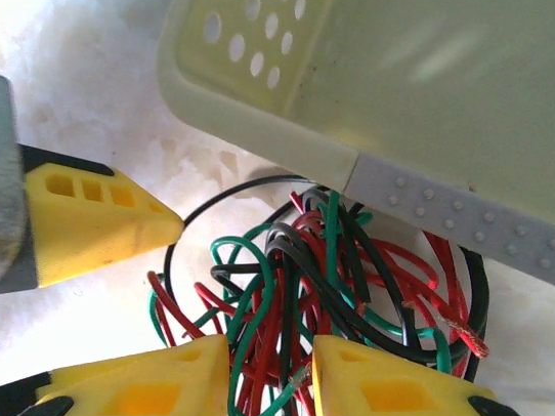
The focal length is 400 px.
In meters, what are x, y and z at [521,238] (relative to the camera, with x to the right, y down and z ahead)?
(0.049, 0.006, 0.082)

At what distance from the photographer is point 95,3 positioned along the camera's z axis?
228mm

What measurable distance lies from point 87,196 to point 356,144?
0.363 feet

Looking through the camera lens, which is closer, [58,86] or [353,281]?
[353,281]

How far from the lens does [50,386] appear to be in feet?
0.335

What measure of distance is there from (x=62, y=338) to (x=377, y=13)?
9.46 inches

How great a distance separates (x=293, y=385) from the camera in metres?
0.123

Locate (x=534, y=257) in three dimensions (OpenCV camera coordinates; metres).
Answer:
(0.051, 0.010, 0.081)

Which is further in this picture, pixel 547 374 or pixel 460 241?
pixel 547 374

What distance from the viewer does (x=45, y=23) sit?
241 mm

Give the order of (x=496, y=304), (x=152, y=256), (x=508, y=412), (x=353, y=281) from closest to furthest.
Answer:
(x=508, y=412)
(x=353, y=281)
(x=496, y=304)
(x=152, y=256)

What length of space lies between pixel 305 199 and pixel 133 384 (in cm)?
10.9

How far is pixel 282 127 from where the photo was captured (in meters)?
0.099

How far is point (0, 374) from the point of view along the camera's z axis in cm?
25.0

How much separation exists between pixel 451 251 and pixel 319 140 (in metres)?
0.094

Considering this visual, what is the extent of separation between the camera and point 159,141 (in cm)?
21.1

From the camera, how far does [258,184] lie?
19.0 cm

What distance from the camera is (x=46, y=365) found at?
9.34 inches

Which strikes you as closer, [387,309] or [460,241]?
[460,241]

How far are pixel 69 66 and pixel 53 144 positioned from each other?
1.88 inches

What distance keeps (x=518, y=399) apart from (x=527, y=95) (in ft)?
0.376

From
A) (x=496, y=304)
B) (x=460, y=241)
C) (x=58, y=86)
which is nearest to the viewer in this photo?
(x=460, y=241)

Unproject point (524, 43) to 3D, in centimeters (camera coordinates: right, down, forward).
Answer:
(9.4, -6.2, 15.2)
